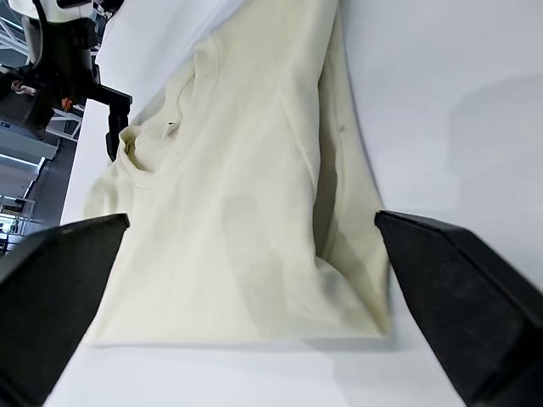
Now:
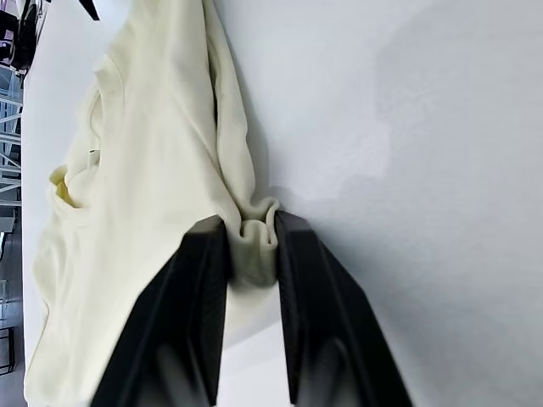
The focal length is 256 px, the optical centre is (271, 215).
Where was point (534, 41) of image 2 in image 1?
out of view
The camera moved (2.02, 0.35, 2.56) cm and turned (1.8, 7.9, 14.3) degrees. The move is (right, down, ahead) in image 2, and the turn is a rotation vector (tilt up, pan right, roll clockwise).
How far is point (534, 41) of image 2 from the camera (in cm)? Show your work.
In image 1: out of view, so can't triangulate
Depth ≈ 6.1 cm
